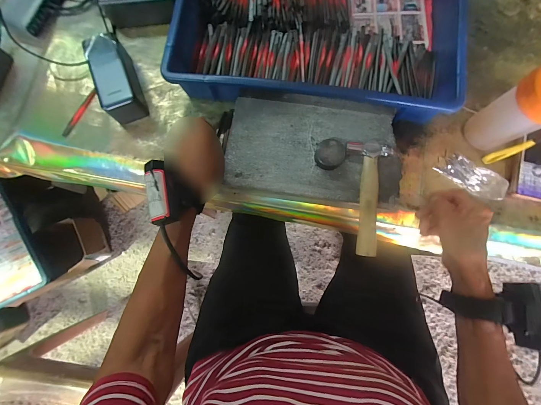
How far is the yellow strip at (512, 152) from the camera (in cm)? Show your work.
Opposite edges: (482, 161), (536, 143)
Actual size ≈ 8.1 cm
Apparent size = √((536 − 482)² + (161 − 143)²) = 57 px
Focal length ≈ 260 px
Depth = focal length × actual size ÷ apparent size = 260 × 8.1 ÷ 57 = 36.9 cm
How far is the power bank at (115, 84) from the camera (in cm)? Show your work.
Opposite edges: (100, 33), (129, 123)
Actual size ≈ 15.3 cm
Apparent size = √((129 − 100)² + (123 − 33)²) = 95 px
Depth = focal length × actual size ÷ apparent size = 260 × 15.3 ÷ 95 = 41.9 cm
